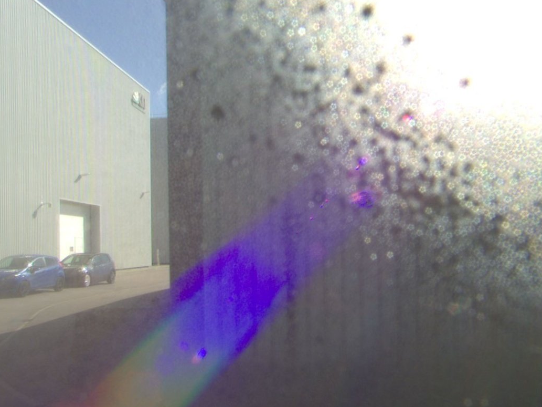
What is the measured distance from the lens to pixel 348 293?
5.09 meters

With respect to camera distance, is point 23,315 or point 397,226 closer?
point 397,226

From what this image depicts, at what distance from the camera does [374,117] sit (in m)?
5.15

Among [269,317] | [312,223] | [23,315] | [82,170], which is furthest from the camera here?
[82,170]

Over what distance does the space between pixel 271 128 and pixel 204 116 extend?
0.69m

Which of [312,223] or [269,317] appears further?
[312,223]

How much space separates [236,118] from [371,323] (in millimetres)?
2413

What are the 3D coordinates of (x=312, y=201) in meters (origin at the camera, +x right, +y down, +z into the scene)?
(0.42, -0.01, 5.19)

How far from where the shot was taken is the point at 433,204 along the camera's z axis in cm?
503

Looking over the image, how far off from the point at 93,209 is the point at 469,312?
33102 mm

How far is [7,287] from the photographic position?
18.0 metres

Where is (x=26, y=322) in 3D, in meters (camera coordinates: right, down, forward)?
(-5.83, 2.73, 12.15)

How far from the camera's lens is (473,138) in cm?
505

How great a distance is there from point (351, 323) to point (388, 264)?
671 millimetres

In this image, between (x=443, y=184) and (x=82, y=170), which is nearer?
(x=443, y=184)

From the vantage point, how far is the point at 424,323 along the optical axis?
13.4ft

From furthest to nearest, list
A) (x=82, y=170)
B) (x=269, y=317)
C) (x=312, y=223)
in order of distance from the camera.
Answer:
(x=82, y=170)
(x=312, y=223)
(x=269, y=317)

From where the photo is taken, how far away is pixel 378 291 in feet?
16.5

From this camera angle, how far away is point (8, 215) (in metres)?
25.2

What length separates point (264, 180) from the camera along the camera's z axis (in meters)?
5.26

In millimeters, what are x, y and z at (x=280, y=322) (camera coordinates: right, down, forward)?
(99, 1151, 5115)

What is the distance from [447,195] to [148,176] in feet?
133

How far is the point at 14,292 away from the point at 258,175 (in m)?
16.1
